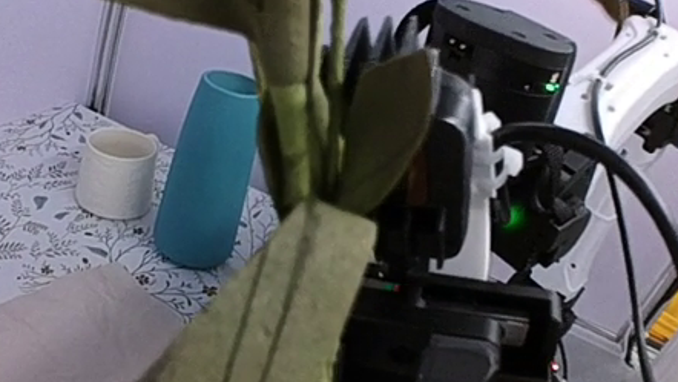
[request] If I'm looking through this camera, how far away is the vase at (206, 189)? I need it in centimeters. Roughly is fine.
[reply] About 54 cm from the camera.
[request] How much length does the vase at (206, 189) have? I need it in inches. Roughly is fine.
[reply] Approximately 9 in.
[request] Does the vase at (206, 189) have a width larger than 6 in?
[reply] no
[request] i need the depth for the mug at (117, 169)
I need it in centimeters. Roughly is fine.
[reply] Depth: 58 cm.
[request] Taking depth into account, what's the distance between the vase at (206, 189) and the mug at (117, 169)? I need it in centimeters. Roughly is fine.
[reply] They're about 13 cm apart.
